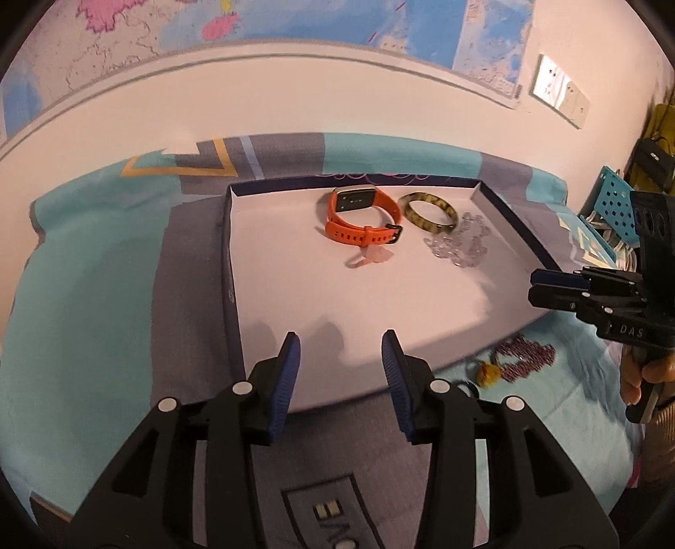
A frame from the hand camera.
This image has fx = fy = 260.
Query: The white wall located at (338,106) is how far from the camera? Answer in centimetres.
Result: 25.4
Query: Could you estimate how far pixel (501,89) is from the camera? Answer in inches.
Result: 10.3
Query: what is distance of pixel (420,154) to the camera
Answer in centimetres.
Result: 30.8
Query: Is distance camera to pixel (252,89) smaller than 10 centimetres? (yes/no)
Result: No
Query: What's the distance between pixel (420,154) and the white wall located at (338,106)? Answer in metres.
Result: 0.126
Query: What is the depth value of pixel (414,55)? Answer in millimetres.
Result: 216
